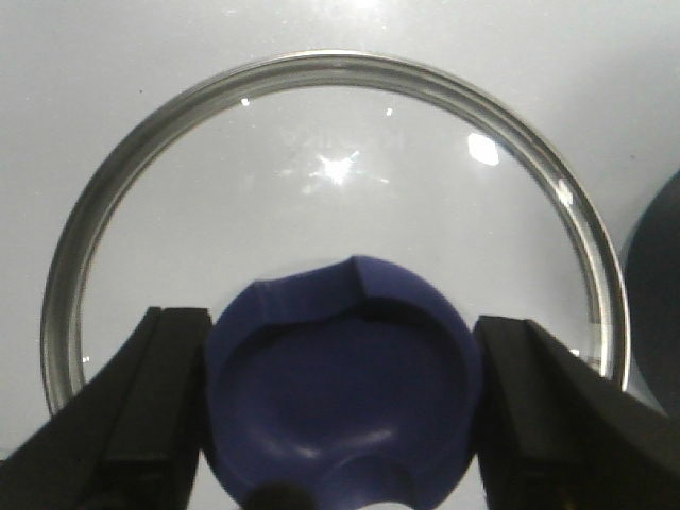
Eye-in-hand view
Seen from the camera, of the surface at (x=244, y=235) and the surface at (x=92, y=493) the further one is the surface at (x=244, y=235).
Measured from the camera, the surface at (x=364, y=315) is 9.3 cm away.
The distance between the camera and the surface at (x=278, y=282) comes out to 9.8 cm.
In this image, the depth of the surface at (x=172, y=355) is roughly 9.3 cm.
Seen from the camera, the surface at (x=432, y=226) lies at a depth of 25.8 cm.
The range from the camera to the surface at (x=480, y=249) is 25.7 cm.
